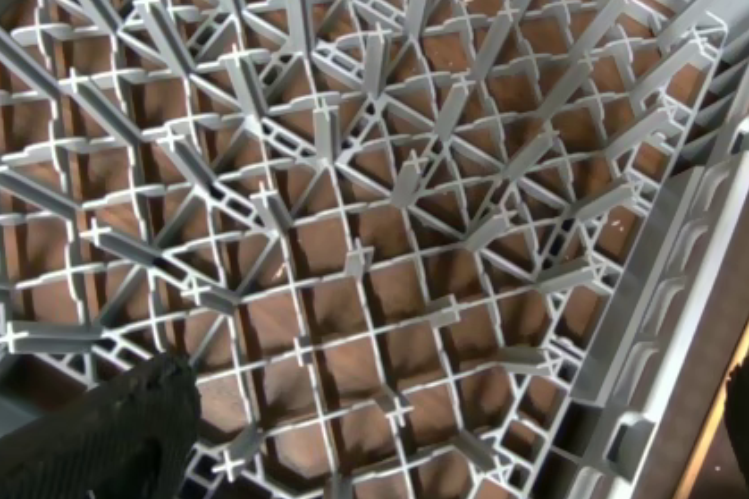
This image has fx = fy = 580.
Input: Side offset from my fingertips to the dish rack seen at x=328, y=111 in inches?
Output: Left by 2.5 inches
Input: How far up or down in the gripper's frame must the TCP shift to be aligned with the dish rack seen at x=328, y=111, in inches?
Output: Down by 1.0 inches
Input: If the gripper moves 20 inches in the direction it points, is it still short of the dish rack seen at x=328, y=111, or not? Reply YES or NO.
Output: NO
